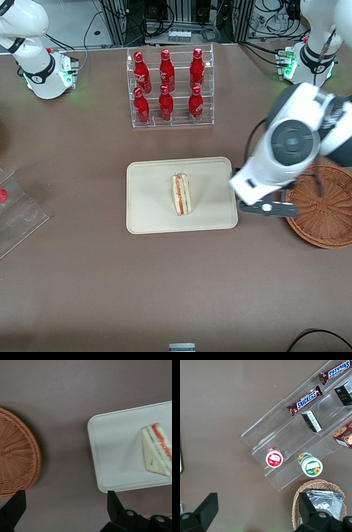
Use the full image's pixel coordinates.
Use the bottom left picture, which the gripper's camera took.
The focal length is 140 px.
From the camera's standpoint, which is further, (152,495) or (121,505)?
(152,495)

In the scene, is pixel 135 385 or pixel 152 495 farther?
pixel 152 495

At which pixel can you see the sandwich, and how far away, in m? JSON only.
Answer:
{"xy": [160, 454], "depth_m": 0.370}

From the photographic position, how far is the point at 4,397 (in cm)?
38.5

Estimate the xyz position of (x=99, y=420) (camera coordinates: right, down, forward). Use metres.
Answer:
(0.040, -0.073, 0.408)

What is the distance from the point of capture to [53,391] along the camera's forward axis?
38.3 cm

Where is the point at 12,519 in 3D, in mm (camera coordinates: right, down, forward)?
(-63, 63, 113)

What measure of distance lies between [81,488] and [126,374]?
0.374m

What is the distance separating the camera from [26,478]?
1.436 feet

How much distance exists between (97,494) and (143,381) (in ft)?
1.234

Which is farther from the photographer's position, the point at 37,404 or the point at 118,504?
the point at 37,404

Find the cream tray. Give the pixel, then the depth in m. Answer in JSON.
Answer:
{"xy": [112, 446], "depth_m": 0.433}

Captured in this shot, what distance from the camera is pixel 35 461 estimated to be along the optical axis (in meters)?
0.387

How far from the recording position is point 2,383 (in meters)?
0.375

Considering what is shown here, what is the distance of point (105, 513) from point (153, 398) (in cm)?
41.8

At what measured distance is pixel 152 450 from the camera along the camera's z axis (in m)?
0.385

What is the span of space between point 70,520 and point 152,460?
0.370 metres

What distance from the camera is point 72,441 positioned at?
16.90 inches

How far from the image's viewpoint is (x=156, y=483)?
0.473m
